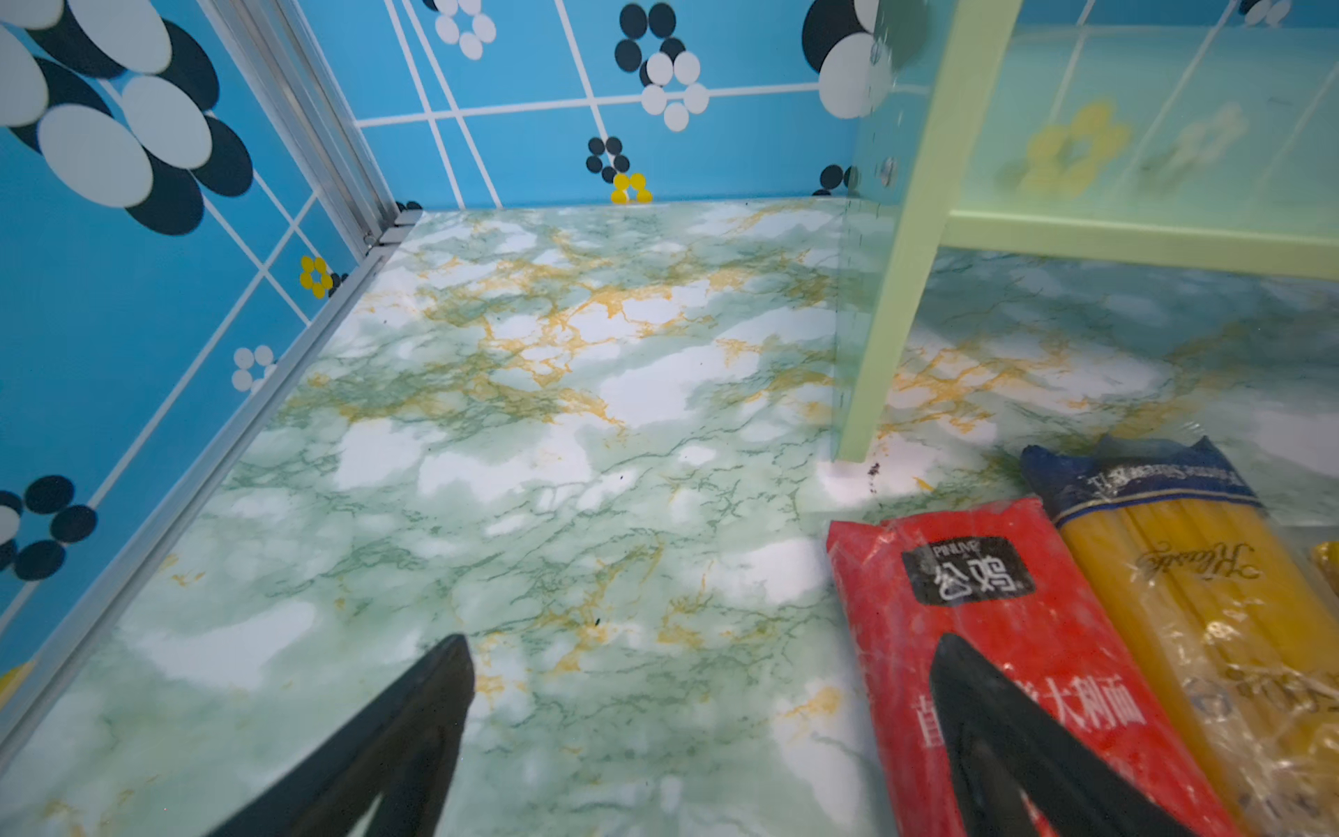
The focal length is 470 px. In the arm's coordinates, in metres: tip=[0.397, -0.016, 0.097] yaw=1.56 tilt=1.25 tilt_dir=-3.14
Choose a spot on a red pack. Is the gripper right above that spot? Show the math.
Red pack: at (973, 573)
Going straight down, the gripper lands at: (699, 749)
Offset right in the picture ≈ 0.096 m
Offset up in the picture ≈ 0.041 m
Picture right, in the arm's axes = (cos(yaw), sin(yaw)) = (cos(1.56), sin(1.56)) = (0.011, 1.000)
Picture up, in the arm's axes = (-sin(yaw), cos(yaw)) = (-1.000, 0.011)
Move = offset right * picture right + offset up * picture up = 0.096 * (0.011, 1.000) + 0.041 * (-1.000, 0.011) = (-0.040, 0.096) m
New position = tip + move = (0.397, -0.016) + (-0.040, 0.096) = (0.357, 0.080) m
Distance to move = sqrt((-0.040)^2 + 0.096^2) = 0.104 m
Lined up (within 0.02 m)? 0.104 >= 0.02, so no
